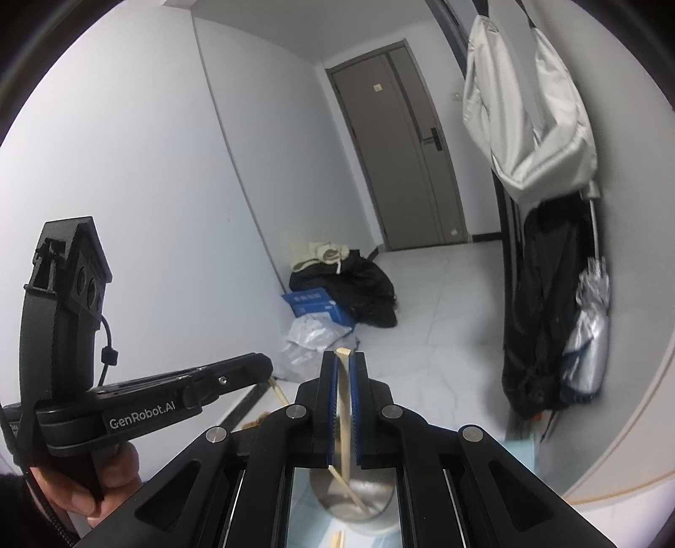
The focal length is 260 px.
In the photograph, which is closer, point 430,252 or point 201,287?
point 201,287

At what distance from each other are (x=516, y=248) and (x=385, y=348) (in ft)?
2.630

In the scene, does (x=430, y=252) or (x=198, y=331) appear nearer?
(x=198, y=331)

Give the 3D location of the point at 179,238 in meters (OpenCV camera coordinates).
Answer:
(-0.699, -0.226, 0.927)

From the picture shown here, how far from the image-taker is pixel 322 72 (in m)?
1.865

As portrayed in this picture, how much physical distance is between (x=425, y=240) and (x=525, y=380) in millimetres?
2244

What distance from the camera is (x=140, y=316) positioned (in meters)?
0.766

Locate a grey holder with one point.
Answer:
(359, 506)

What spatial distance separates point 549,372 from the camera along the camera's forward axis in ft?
1.092

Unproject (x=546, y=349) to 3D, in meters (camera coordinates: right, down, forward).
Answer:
(0.339, 0.097, 0.334)

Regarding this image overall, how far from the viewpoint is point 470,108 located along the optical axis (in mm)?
279

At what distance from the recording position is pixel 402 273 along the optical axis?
2.077m

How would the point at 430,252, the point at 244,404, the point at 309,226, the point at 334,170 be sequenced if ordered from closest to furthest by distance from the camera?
the point at 244,404
the point at 309,226
the point at 334,170
the point at 430,252

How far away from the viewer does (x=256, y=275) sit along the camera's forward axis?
1.306m

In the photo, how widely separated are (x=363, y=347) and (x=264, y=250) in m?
0.753

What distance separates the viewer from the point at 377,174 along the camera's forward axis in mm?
2316

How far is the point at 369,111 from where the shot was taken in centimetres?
199.0

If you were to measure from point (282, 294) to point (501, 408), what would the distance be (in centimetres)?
122.9
